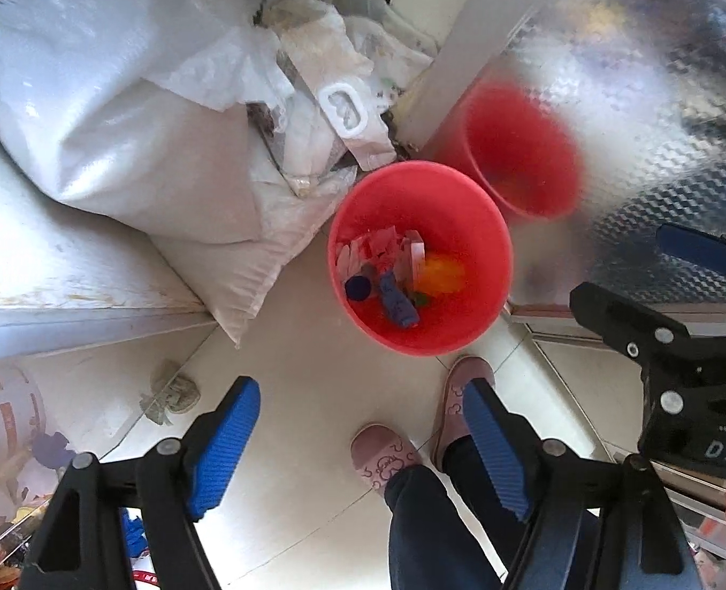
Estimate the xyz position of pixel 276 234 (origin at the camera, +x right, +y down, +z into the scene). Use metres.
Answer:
(-0.119, -0.084, 0.440)

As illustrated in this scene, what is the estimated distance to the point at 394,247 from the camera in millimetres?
592

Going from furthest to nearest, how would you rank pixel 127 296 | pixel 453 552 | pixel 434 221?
pixel 434 221, pixel 453 552, pixel 127 296

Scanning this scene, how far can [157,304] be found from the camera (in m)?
0.276

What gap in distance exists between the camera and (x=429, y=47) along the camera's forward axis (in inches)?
9.40

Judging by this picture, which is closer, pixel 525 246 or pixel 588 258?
pixel 588 258

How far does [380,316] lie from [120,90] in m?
0.472

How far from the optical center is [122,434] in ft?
1.771

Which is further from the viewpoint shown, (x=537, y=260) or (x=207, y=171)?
(x=537, y=260)

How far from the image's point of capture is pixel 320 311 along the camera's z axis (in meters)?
0.606

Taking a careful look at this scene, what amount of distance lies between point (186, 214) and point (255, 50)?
0.182 m

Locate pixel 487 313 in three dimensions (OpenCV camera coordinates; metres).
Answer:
(0.154, 0.022, 0.388)

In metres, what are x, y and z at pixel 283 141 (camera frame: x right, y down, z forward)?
(-0.100, -0.194, 0.374)

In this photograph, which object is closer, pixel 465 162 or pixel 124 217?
pixel 124 217

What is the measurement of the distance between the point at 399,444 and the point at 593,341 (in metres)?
0.390

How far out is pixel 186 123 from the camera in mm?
178

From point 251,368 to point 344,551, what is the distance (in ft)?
1.619

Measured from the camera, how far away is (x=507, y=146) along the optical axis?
28.7 cm

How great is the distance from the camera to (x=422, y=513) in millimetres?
395

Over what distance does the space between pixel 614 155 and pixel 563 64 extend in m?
0.084

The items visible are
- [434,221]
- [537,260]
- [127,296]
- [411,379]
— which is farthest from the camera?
[411,379]

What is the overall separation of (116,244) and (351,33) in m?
0.315

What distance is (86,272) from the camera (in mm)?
182
